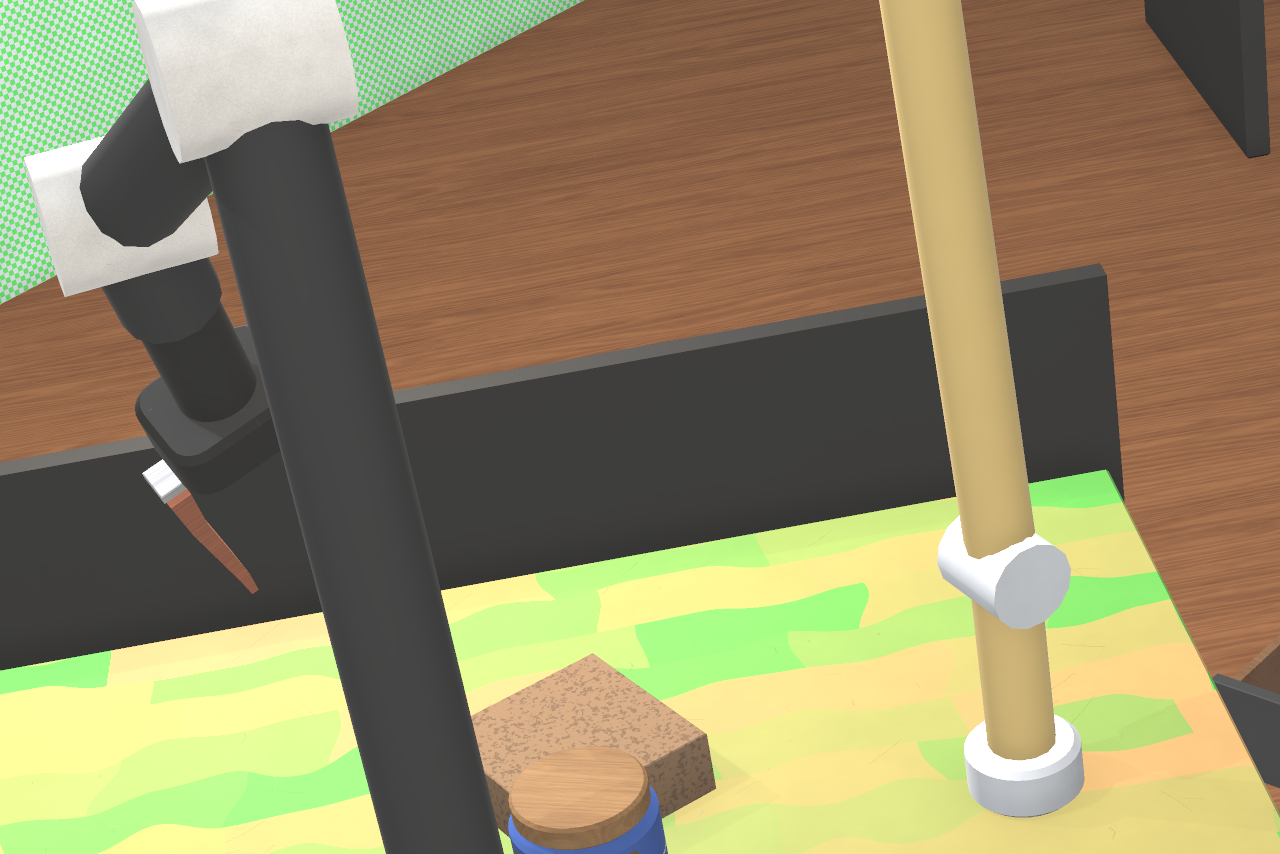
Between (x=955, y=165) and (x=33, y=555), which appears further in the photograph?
(x=33, y=555)

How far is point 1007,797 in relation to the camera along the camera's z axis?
165.8cm

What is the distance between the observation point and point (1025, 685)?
1633 millimetres

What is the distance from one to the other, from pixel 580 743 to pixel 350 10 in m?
2.883

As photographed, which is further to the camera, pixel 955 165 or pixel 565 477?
pixel 565 477

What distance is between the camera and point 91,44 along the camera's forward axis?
4.090 meters

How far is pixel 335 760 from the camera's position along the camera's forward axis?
1.831 meters

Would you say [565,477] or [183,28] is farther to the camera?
[565,477]

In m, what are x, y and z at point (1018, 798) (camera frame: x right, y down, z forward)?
(0.228, 0.224, 1.656)

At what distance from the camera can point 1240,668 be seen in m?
2.819

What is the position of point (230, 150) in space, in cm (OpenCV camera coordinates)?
(-15.3, -10.3, 102.6)

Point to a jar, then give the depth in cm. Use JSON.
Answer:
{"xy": [585, 805], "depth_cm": 150.3}

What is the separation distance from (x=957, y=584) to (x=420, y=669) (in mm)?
573

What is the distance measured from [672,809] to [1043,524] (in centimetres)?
39.0

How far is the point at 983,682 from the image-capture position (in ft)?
5.410

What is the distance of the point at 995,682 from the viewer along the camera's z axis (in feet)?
5.370

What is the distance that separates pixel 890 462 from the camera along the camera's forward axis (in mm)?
1982

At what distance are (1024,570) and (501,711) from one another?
0.378 meters
